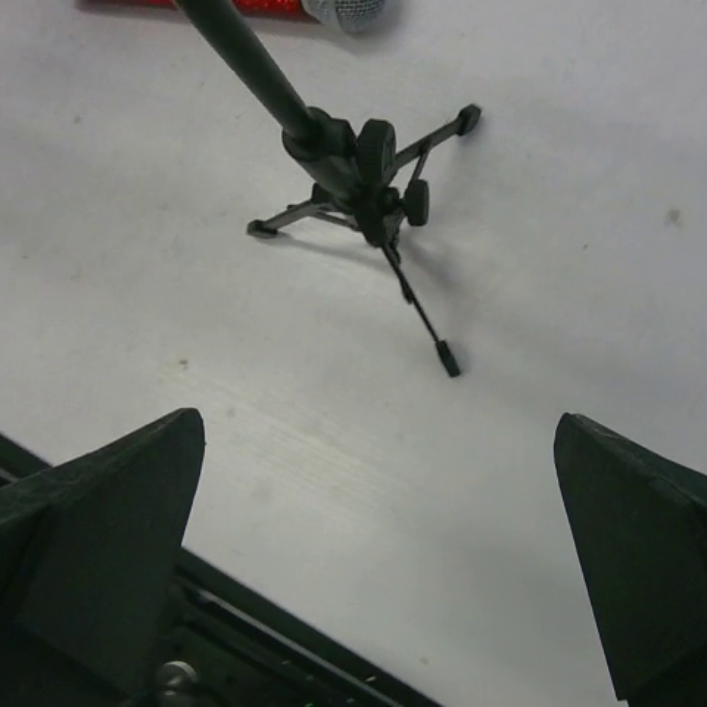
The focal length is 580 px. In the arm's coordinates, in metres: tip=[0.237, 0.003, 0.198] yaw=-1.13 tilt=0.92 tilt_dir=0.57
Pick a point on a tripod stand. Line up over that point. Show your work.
Tripod stand: at (352, 168)
Going straight down, the gripper lands at: (440, 395)
Gap right in the picture ≈ -0.021 m
Gap up in the picture ≈ 0.089 m
Picture right, in the arm's axes = (cos(yaw), sin(yaw)) = (cos(-1.13), sin(-1.13)) = (0.427, -0.904)
Picture up, in the arm's axes = (-sin(yaw), cos(yaw)) = (0.904, 0.427)
Move = gap right × picture right + gap up × picture up = -0.021 × (0.427, -0.904) + 0.089 × (0.904, 0.427) = (0.071, 0.057) m
New position = tip + move = (0.237, 0.003) + (0.071, 0.057) = (0.308, 0.060) m
Length of the move = √(0.071² + 0.057²) = 0.091 m
Lined up to begin with (within 0.02 m)? 0.091 ≥ 0.02, so no
